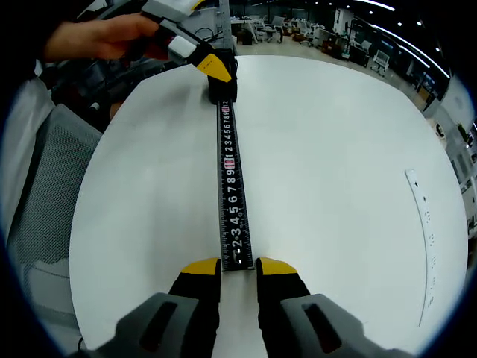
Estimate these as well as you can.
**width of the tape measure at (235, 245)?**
about 0.9 inches

